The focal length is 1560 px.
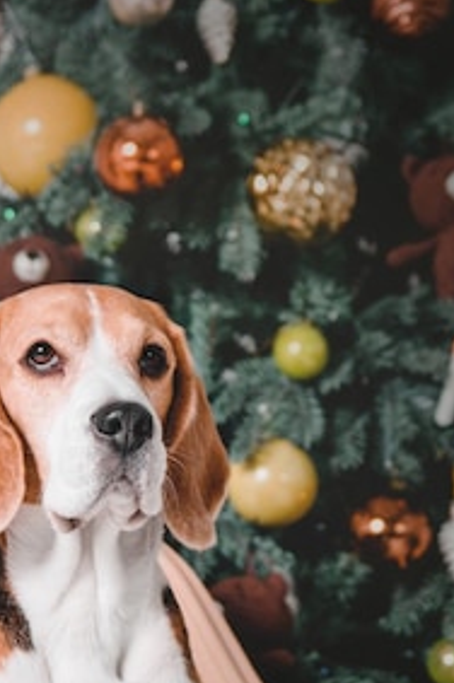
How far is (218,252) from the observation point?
3006 millimetres

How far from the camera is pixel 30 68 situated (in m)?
3.01

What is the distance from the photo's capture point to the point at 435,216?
10.1 ft

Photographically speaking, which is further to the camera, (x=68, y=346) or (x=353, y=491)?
(x=353, y=491)

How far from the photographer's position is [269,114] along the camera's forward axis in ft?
9.54

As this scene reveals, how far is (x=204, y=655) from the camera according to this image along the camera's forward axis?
2326 mm

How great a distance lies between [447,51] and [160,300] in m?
0.82

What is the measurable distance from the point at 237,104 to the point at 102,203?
32 cm

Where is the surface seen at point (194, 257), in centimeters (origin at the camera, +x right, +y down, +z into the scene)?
(-6, -16, 305)

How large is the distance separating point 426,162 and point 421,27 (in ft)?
0.98

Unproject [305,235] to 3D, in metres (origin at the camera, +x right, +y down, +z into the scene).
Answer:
(0.14, -0.19, 2.88)

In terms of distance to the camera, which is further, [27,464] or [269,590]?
[269,590]

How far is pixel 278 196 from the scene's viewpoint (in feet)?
9.33

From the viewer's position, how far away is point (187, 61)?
10.1ft

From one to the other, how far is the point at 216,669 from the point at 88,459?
79 cm

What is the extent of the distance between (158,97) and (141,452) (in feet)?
4.45

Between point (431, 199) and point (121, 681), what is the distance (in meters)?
1.62

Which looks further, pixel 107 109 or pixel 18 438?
pixel 107 109

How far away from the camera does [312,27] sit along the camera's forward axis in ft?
9.98

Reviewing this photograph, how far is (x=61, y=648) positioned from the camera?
1661 mm

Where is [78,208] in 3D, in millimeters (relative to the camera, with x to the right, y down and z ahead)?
(-268, -239, 2835)
